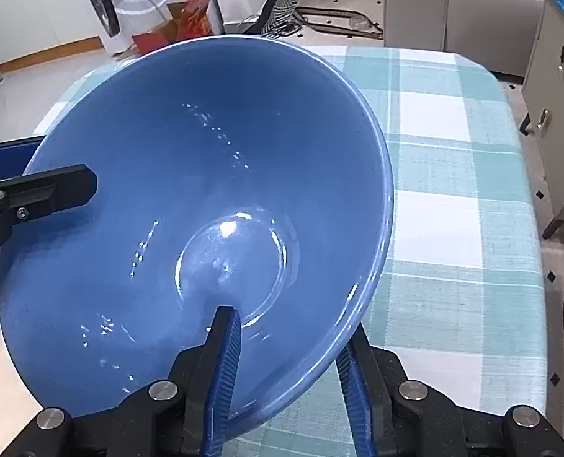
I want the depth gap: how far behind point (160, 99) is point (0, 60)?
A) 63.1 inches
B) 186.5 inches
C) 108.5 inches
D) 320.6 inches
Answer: A) 63.1 inches
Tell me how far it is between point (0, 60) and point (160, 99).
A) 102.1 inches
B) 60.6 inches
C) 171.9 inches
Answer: A) 102.1 inches
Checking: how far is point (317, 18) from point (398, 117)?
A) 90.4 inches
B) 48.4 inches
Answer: B) 48.4 inches
